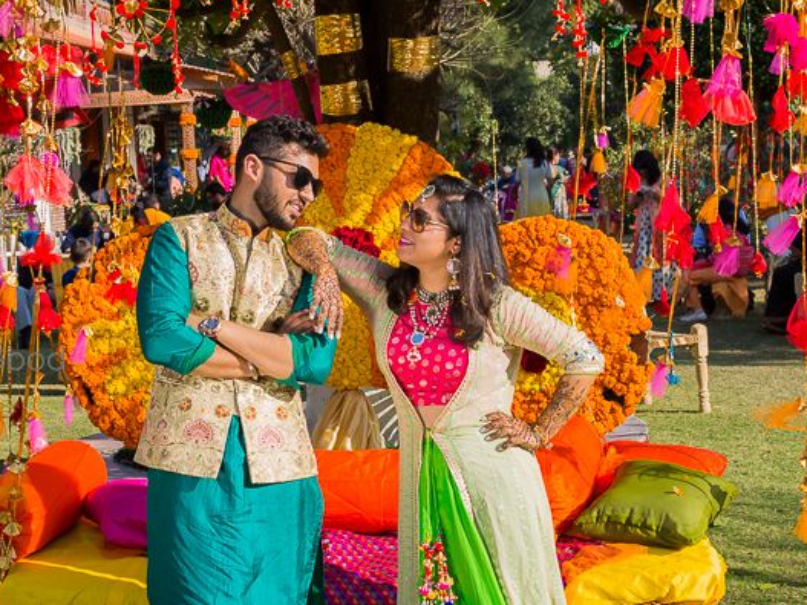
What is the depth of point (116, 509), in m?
4.352
